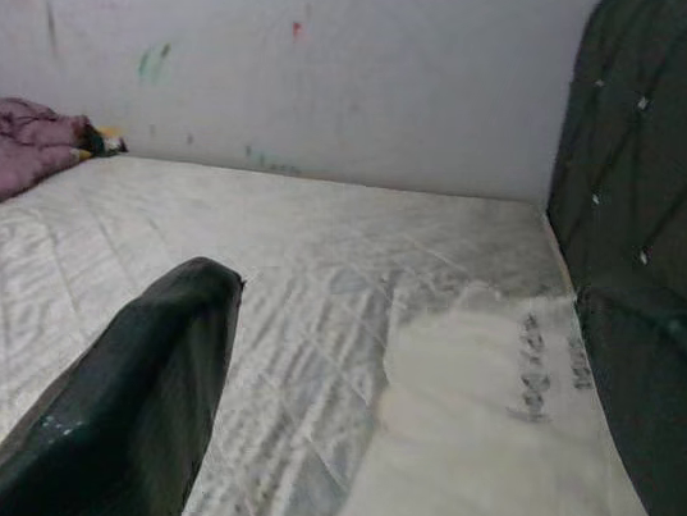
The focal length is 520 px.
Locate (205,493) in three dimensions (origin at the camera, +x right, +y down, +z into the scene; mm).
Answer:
(-138, 236, 526)

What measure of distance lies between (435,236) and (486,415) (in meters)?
0.732

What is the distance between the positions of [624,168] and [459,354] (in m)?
0.441

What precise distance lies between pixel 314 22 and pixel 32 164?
79.6 cm

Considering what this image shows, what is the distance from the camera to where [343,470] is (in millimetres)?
559

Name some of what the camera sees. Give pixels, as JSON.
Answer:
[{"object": "pale wall", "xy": [342, 49]}]

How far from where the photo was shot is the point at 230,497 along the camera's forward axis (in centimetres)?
52.3

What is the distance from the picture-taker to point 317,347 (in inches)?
29.48

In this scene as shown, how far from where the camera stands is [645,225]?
2.091ft

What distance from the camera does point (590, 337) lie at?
0.097 meters

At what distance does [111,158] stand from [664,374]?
1649 millimetres

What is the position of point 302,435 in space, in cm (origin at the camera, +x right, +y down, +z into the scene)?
(-4.6, 20.5, 59.9)

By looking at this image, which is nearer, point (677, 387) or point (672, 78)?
point (677, 387)

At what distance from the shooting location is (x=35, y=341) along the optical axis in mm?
737

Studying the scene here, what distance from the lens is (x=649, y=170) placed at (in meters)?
0.647

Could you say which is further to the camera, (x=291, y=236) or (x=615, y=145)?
(x=291, y=236)

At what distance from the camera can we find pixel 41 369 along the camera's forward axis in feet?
2.242

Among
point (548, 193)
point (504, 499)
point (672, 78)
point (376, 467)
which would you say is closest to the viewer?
point (504, 499)
